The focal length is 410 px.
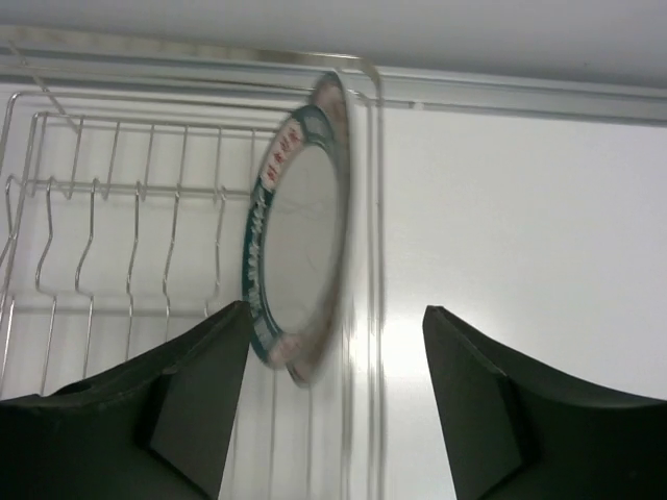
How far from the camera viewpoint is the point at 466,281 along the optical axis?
399 millimetres

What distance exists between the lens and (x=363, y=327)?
38.0 centimetres

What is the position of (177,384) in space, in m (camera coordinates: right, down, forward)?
(-0.034, 0.027, 0.084)

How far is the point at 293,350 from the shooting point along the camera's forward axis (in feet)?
0.89

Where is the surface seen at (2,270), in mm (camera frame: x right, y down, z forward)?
(-296, 13, 354)

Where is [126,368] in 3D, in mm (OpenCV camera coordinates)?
(-46, 24, 88)

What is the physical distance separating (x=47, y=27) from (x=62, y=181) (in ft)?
0.52

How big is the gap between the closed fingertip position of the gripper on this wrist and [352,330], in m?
0.23

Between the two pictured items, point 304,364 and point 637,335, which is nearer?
point 304,364

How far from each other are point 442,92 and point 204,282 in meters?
0.31

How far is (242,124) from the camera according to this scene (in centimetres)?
40.4

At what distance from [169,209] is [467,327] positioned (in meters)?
0.33

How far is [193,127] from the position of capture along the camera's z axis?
397mm

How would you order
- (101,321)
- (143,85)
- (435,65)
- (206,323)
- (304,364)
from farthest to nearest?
1. (435,65)
2. (143,85)
3. (101,321)
4. (304,364)
5. (206,323)

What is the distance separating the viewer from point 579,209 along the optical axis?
428 millimetres

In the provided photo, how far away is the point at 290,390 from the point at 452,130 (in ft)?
1.00

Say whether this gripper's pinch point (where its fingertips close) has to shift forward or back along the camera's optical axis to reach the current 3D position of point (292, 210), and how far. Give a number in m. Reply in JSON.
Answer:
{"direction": "forward", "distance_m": 0.148}

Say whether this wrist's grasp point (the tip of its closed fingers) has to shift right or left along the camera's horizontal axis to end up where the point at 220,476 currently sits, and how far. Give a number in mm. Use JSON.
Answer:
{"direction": "left", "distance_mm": 32}

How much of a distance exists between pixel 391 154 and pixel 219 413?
34.7 cm

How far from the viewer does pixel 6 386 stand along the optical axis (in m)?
0.34

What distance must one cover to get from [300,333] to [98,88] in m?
0.32

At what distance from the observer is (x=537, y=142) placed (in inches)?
17.25

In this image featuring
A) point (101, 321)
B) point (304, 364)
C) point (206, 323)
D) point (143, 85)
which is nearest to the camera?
point (206, 323)

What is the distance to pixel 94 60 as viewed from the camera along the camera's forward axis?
0.40m

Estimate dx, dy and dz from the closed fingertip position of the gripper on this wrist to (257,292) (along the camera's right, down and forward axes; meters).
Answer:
(-0.064, 0.008, 0.182)

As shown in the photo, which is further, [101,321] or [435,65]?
[435,65]

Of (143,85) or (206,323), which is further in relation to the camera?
(143,85)
